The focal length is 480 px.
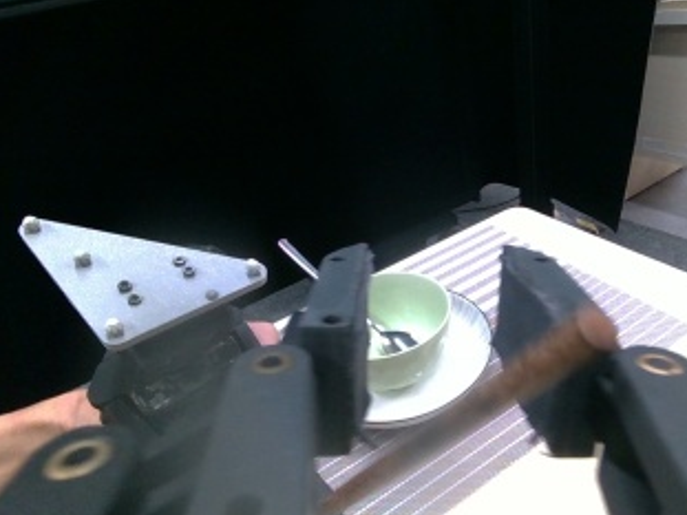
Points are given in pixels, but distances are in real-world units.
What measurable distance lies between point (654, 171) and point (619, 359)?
219.2 centimetres

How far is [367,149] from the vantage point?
1485 millimetres

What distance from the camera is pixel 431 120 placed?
1.552 m

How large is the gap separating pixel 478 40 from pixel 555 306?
5.412ft

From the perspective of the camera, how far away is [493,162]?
5.760 ft

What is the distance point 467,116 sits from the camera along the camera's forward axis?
1.609 m

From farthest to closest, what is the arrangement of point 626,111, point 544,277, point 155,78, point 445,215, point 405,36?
point 445,215 → point 405,36 → point 626,111 → point 155,78 → point 544,277

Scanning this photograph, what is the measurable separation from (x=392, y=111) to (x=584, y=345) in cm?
148.6

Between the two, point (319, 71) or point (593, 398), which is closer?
point (593, 398)

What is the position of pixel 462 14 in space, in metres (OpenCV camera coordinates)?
(0.374, -0.762, 1.461)

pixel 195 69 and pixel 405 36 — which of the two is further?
pixel 405 36

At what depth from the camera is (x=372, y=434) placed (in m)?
0.402

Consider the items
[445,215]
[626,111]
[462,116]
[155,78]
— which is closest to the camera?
[155,78]

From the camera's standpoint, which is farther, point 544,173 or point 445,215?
point 445,215

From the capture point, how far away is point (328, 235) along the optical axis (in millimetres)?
1550

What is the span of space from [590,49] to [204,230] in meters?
1.179

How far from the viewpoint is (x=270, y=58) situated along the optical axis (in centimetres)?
125.1

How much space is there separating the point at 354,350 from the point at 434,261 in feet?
1.762

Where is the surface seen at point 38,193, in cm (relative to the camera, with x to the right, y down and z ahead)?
(-67.4, -14.3, 113.6)

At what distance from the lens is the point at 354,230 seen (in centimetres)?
159.2

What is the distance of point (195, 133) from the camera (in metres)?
1.239

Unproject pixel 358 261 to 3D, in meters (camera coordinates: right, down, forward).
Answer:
(0.003, 0.001, 0.097)

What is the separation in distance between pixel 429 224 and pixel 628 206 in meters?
0.811
